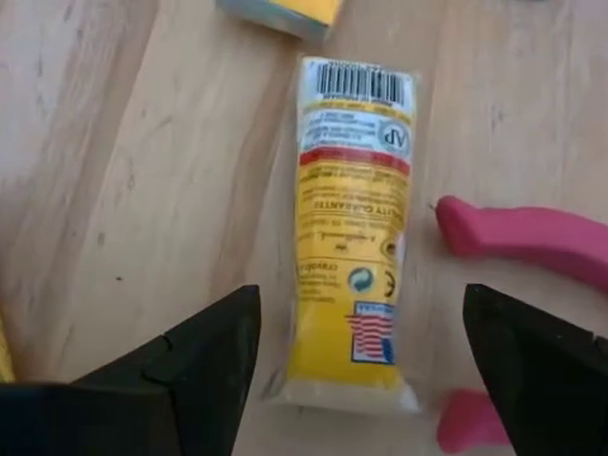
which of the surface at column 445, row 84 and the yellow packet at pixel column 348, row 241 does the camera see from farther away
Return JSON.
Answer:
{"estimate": "surface at column 445, row 84"}
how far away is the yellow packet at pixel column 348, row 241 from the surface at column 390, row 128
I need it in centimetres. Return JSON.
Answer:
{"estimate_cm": 3.1}
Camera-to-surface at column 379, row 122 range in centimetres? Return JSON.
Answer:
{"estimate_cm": 10.2}
